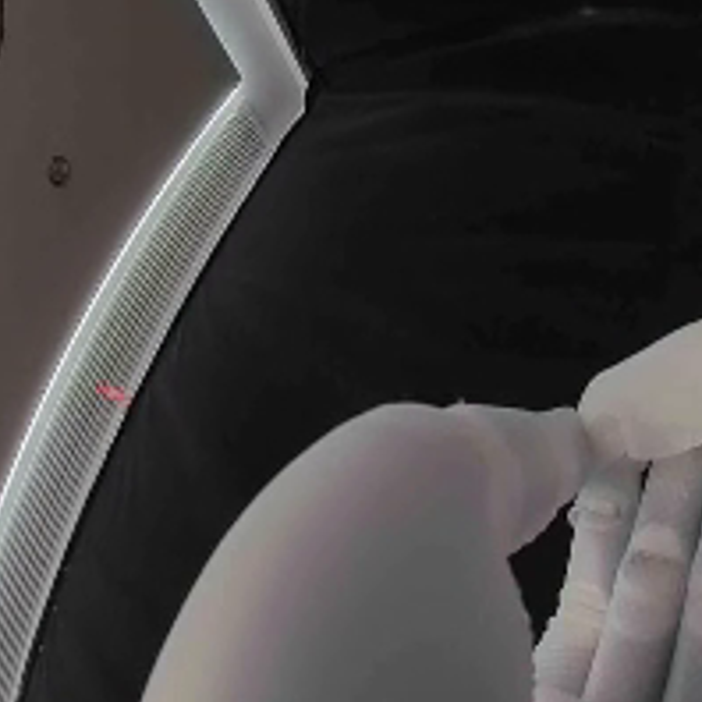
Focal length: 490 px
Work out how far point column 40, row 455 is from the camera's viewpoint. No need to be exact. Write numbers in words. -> One hundred twenty-four centimetres
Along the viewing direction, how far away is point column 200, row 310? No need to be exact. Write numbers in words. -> One hundred forty-three centimetres
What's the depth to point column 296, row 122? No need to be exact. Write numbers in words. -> One hundred sixty-nine centimetres
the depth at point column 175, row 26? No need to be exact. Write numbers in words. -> One hundred thirty-nine centimetres
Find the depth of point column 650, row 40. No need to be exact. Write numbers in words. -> Ninety-five centimetres
